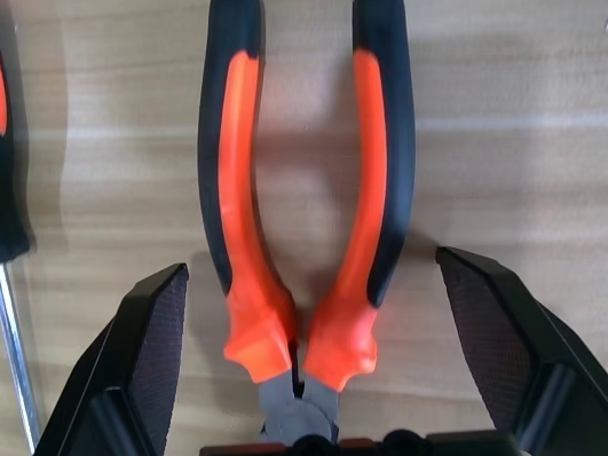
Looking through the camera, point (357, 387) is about 157 millimetres away.
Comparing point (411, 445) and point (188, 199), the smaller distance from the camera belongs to point (411, 445).
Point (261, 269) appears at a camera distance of 136 millimetres.
